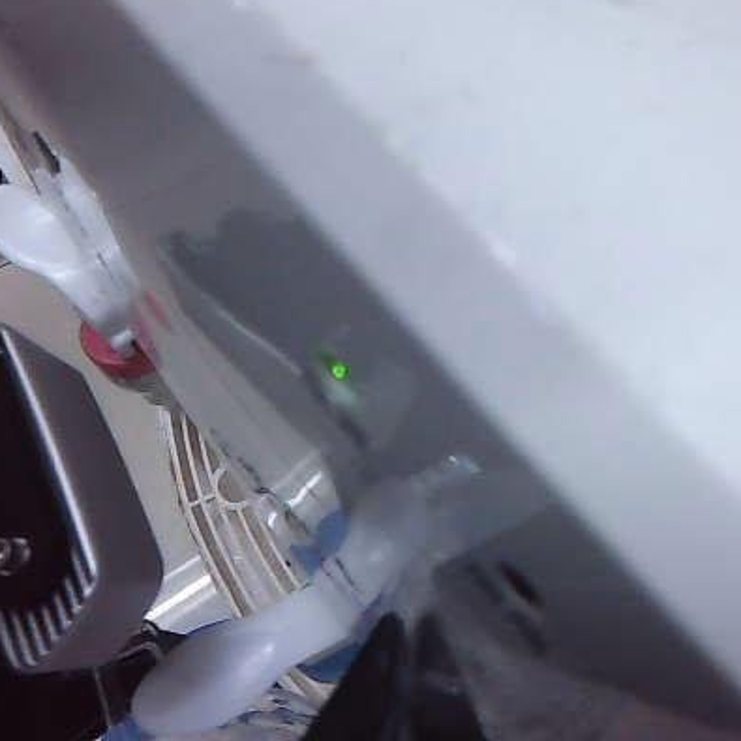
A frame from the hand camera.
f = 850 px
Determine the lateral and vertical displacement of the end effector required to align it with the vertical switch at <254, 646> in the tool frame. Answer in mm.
Left: 43 millimetres, down: 86 millimetres
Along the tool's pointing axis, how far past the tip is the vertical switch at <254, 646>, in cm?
Approximately 5.8 centimetres
